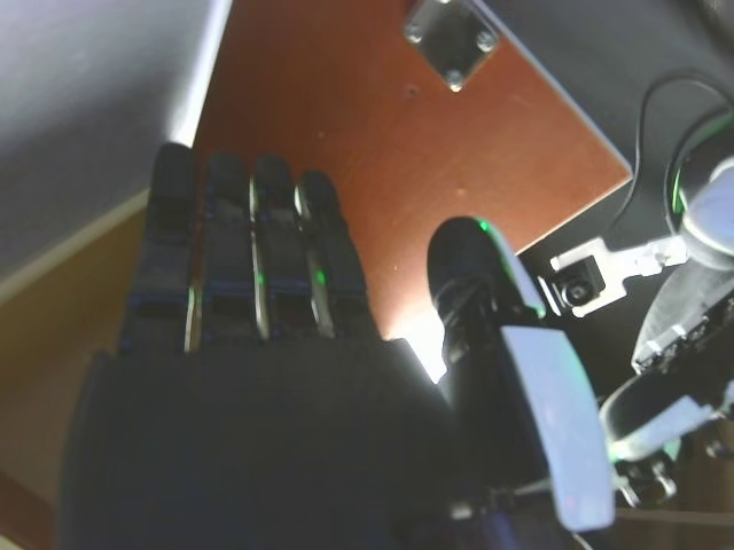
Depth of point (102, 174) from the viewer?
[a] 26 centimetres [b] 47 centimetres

[a] 26 centimetres

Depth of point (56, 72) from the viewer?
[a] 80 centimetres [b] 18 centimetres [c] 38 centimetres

[b] 18 centimetres

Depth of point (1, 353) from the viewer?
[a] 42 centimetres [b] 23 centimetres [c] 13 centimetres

[b] 23 centimetres

